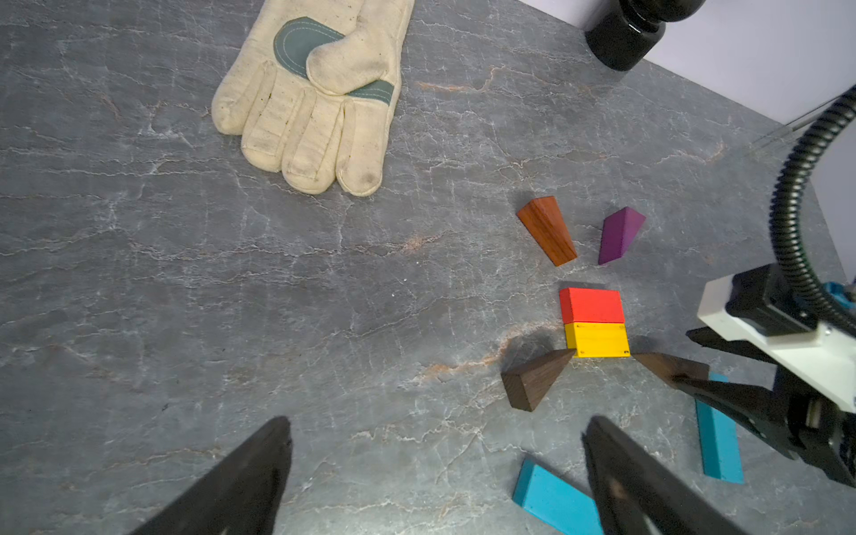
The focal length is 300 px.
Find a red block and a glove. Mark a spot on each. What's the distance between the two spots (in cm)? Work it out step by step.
Red block: pixel (586, 305), depth ~ 28.0 cm
Glove: pixel (310, 86), depth ~ 26.4 cm
Difference in the image plane ~ 31.0 cm
Depth difference = 28.0 - 26.4 = 1.6 cm
Straight-line distance = sqrt(difference in the image plane**2 + depth difference**2) = sqrt(31.0**2 + 1.6**2) = 31.0 cm
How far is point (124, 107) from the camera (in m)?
0.224
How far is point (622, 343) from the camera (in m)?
0.280
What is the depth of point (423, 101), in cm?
30.9
